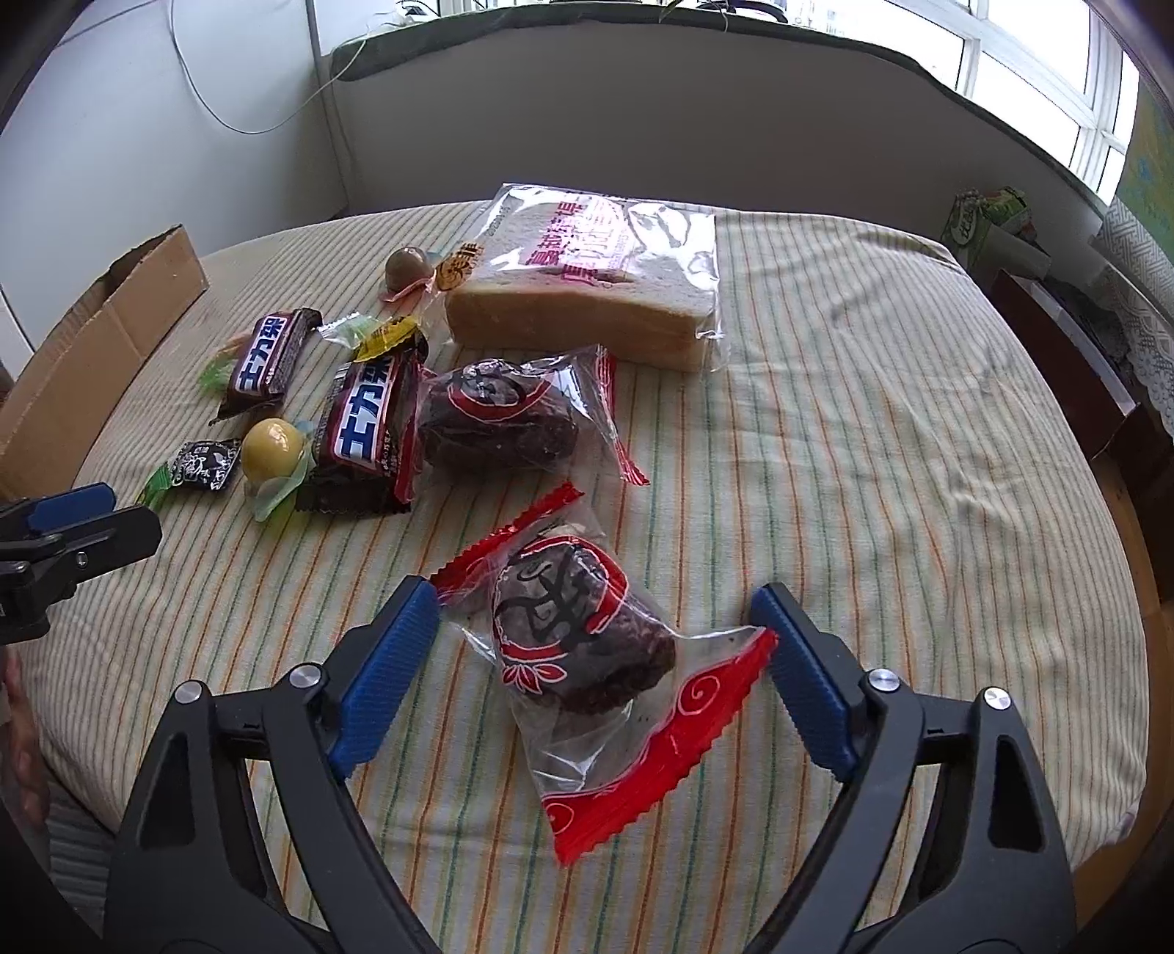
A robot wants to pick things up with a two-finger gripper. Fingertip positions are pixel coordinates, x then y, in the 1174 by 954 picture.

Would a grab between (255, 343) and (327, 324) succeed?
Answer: Yes

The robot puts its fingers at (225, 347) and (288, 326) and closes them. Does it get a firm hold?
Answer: No

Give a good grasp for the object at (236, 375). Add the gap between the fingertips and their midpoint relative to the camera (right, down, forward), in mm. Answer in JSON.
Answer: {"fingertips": [[211, 399], [334, 361]], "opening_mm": 75, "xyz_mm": [-148, -38, 166]}

